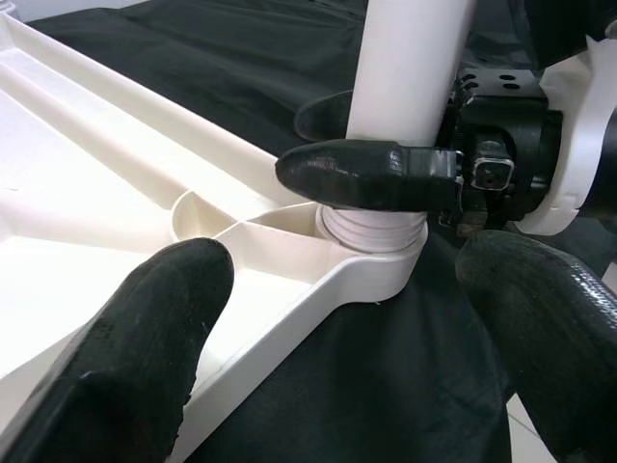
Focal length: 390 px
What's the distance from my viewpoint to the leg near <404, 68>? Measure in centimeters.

Roughly 13.4 cm.

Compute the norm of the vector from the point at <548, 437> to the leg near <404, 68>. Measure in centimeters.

Straight line: 11.4 cm.

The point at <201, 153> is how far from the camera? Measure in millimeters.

The point at <201, 153> sits about 251 mm away.

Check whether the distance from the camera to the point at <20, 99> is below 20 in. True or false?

true

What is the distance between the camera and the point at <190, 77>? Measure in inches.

Looks like 14.6 in.

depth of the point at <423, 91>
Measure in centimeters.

Looks like 13.7 cm.

